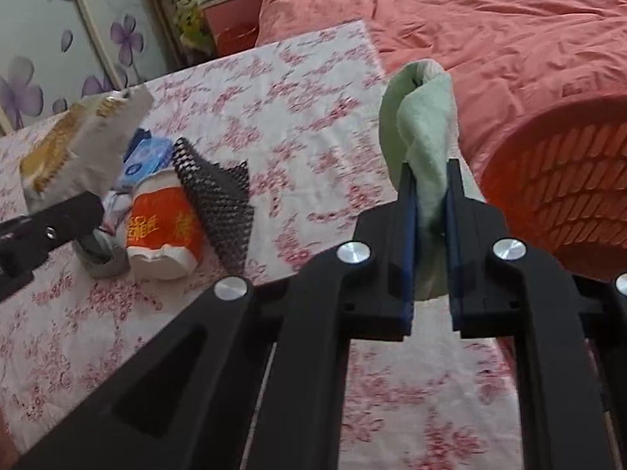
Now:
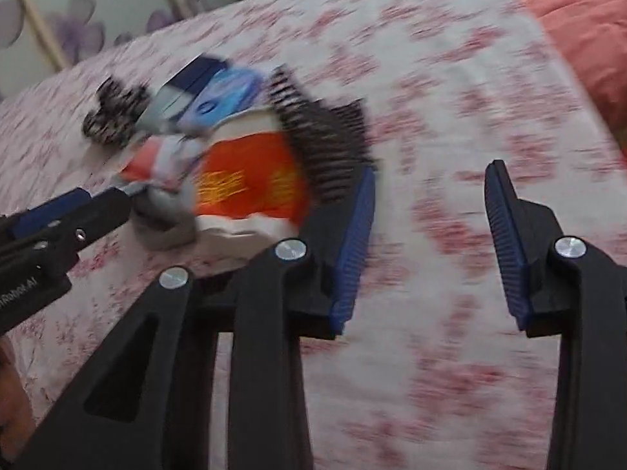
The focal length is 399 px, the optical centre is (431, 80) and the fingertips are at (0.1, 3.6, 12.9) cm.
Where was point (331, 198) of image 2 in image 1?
[215, 234]
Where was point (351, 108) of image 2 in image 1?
[238, 169]
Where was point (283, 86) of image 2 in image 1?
[181, 153]
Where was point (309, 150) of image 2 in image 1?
[200, 199]
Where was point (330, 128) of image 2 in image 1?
[217, 184]
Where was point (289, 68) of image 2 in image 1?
[188, 138]
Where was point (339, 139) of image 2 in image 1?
[223, 191]
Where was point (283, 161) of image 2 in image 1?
[183, 207]
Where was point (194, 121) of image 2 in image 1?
[124, 180]
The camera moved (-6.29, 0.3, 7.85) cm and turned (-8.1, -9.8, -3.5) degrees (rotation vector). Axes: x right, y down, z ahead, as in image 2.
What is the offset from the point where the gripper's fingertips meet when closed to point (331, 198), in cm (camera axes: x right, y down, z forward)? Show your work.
Match in image 1: (215, 234)
Lens distortion: too large to triangulate
Estimated depth ~ 18.8 cm
Right of the camera ~ -5.0 cm
Down from the camera ~ 5.9 cm
From the fingertips = (right, down, depth) - fingertips = (-5.0, 5.9, 18.8) - (0.1, 3.6, 12.9) = (-5.1, 2.3, 5.9) cm
Would closing now pinch that exact spot? no
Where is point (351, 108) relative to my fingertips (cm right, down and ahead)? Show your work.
Match in image 1: (238, 169)
Lens distortion: too large to triangulate
Estimated depth ~ 28.2 cm
Right of the camera = (x - centre x) * depth / focal length = (351 - 431) * 28.2 / 399 = -5.7 cm
Down from the camera = (y - centre y) * depth / focal length = (108 - 80) * 28.2 / 399 = 2.0 cm
From the fingertips = (right, down, depth) - fingertips = (-5.7, 2.0, 28.2) - (0.1, 3.6, 12.9) = (-5.8, -1.6, 15.3) cm
Would closing now pinch that exact spot? no
